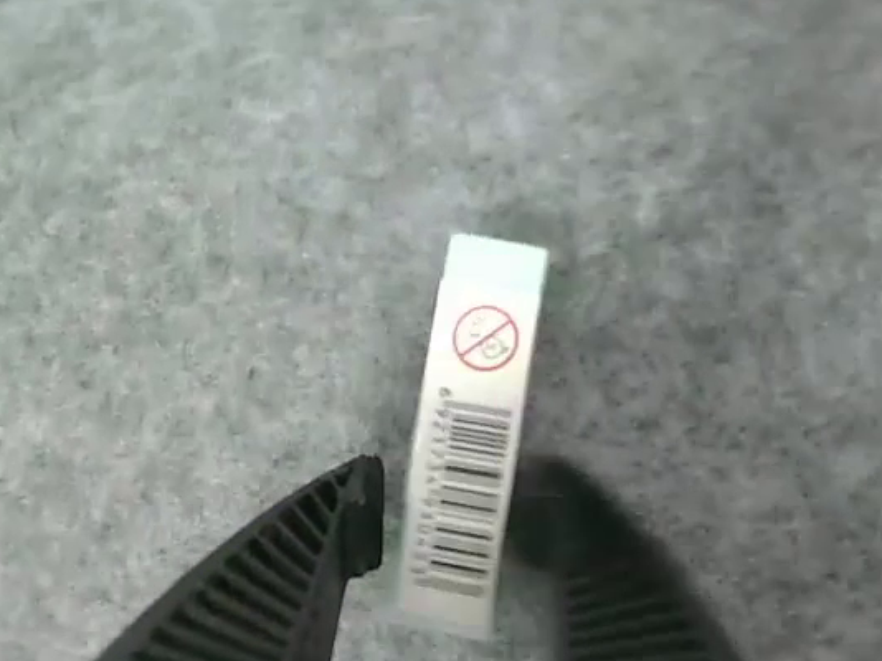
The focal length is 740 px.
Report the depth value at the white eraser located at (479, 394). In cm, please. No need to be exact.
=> about 11 centimetres
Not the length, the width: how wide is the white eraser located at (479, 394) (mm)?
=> about 16 millimetres
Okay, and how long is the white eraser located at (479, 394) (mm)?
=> about 58 millimetres
